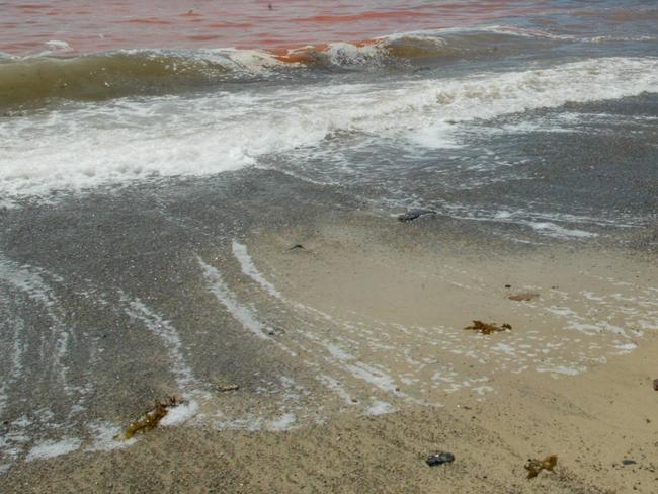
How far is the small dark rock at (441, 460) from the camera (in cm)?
276.8
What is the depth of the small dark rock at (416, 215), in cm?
549.6
